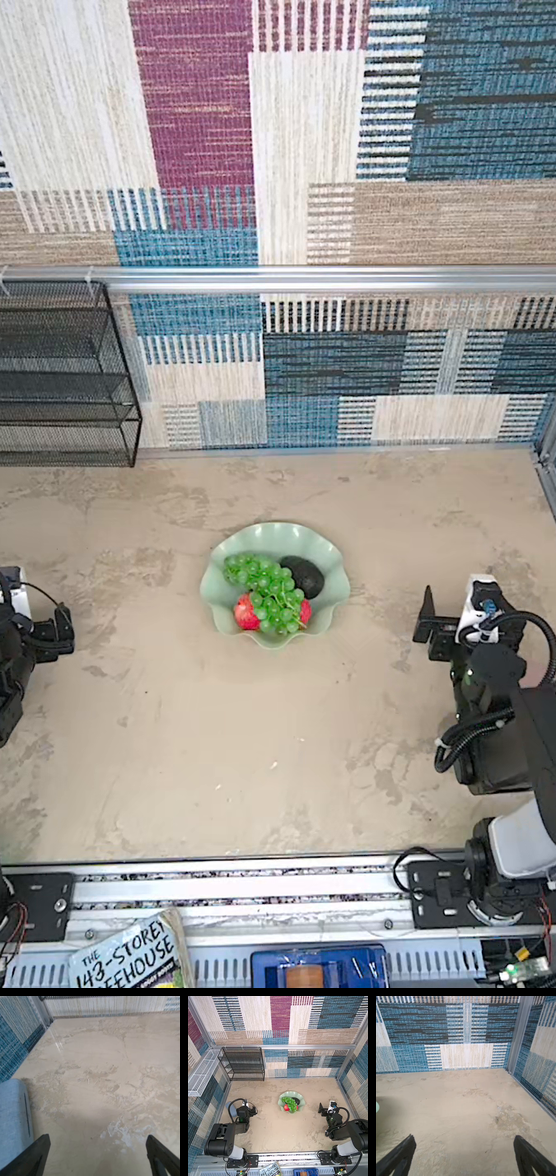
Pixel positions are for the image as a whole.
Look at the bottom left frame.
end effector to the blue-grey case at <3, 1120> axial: 40 mm.
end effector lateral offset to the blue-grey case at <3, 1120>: Left: 124 mm.
